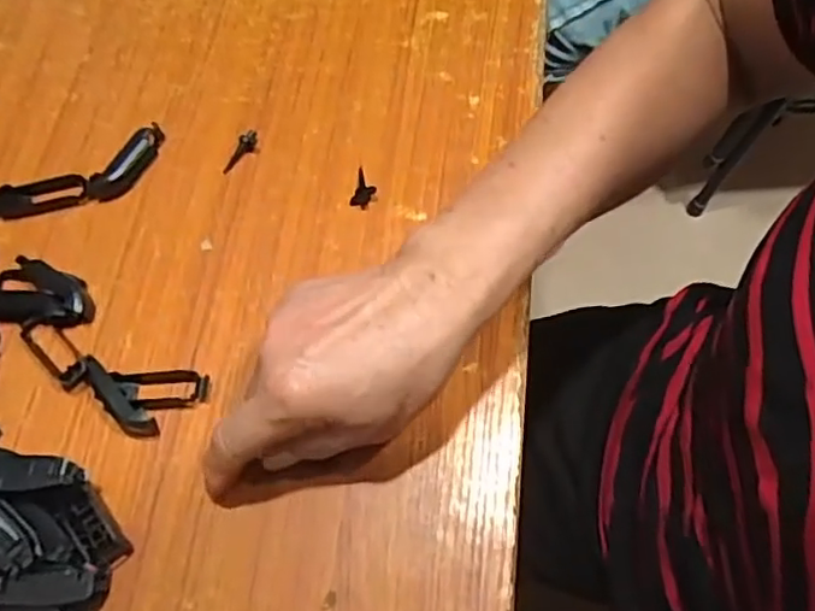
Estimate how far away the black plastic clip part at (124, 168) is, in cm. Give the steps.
Endpoints: (91, 201), (162, 131)
Actual span ≈ 6.2 cm
Apparent span = √((162 − 91)² + (201 − 131)²) = 100 px
Focal length ≈ 720 px
Distance = focal length × actual span / apparent span = 720 × 6.2 / 100 = 44.6 cm
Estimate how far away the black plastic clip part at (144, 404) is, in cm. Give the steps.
Endpoints: (79, 380), (207, 397)
Actual span ≈ 6.9 cm
Apparent span = √((207 − 79)² + (397 − 380)²) = 129 px
Distance = focal length × actual span / apparent span = 720 × 6.9 / 129 = 38.5 cm
